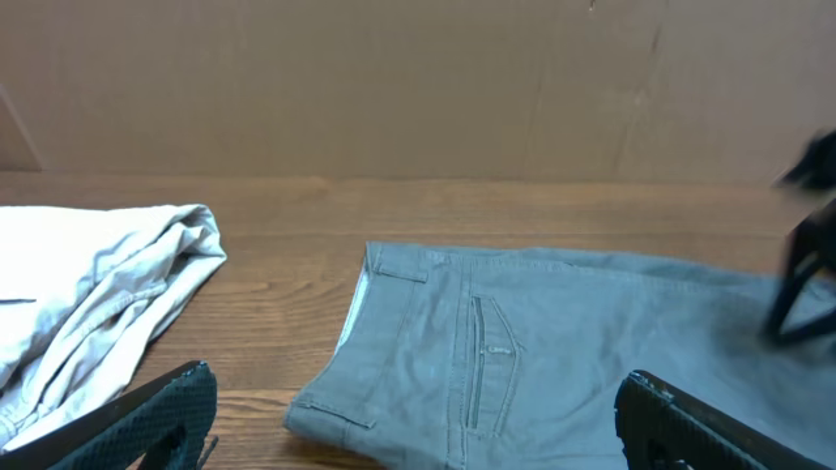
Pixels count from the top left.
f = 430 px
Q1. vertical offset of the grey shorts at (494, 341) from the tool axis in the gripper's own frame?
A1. Down: 0.152 m

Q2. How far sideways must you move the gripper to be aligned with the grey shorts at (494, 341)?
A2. Right: 0.060 m

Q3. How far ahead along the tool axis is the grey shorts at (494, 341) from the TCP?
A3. 0.197 m

